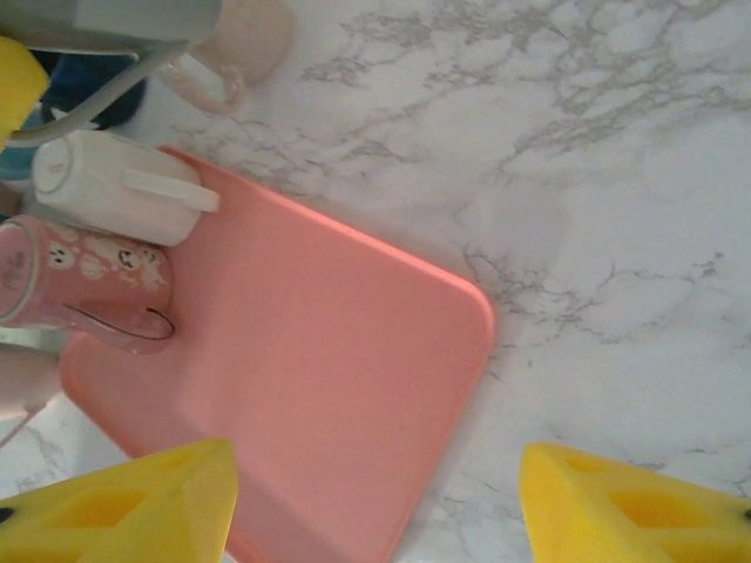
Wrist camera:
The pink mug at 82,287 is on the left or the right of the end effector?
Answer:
Left, I think.
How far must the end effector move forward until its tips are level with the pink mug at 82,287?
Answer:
0.245 m ahead.
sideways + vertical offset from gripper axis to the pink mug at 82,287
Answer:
Shift 0.227 m left and 0.076 m down.
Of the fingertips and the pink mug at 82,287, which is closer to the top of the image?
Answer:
The pink mug at 82,287 is nearer the top of the image than the fingertips.
